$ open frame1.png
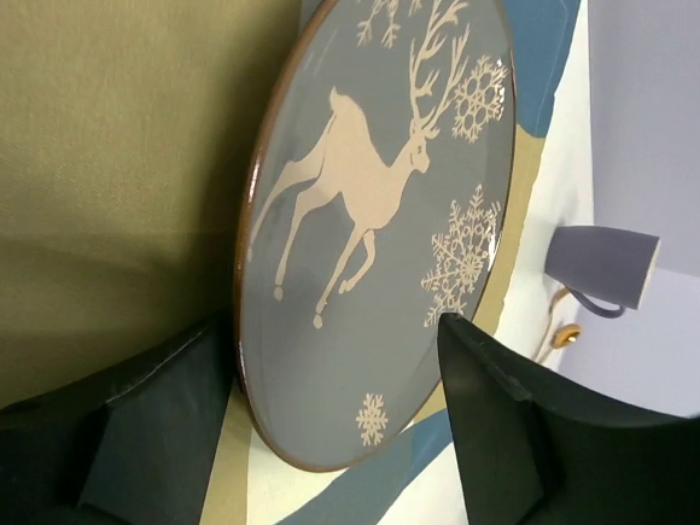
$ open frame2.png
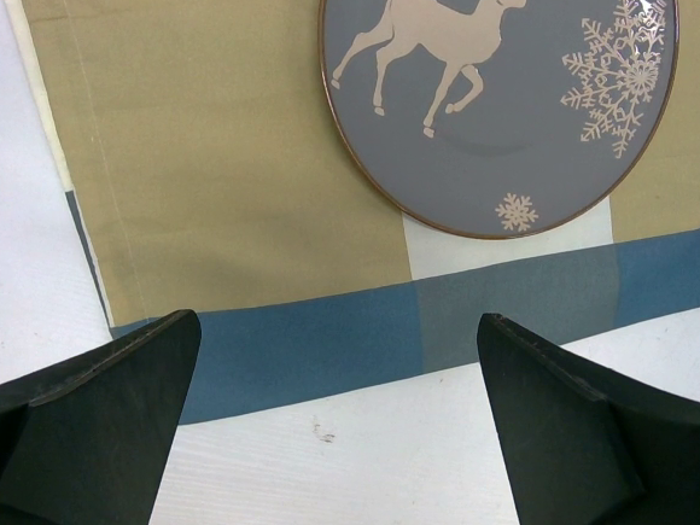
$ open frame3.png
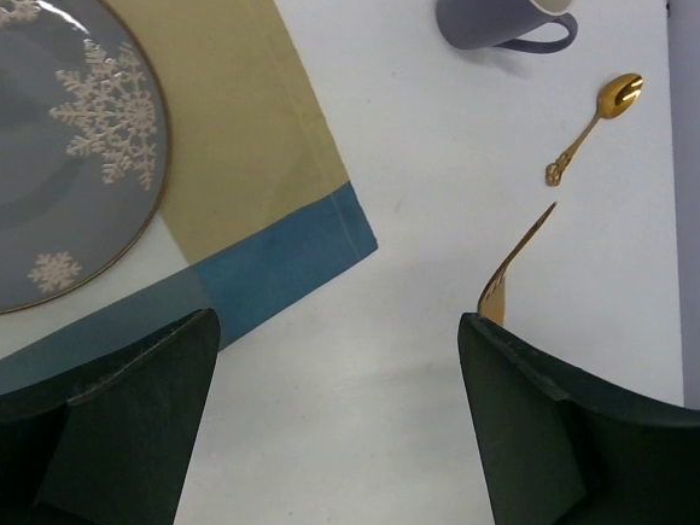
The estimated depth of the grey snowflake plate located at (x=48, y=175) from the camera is 28 cm.
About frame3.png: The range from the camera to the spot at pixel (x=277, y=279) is 35 cm.
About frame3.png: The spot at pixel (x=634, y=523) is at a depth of 6 cm.
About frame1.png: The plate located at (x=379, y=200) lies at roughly 20 cm from the camera.
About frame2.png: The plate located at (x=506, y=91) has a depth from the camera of 28 cm.
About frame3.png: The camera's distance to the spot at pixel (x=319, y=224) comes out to 37 cm.
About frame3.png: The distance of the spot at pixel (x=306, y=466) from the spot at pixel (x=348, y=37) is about 35 cm.
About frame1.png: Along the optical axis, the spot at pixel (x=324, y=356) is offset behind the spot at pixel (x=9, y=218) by 9 cm.
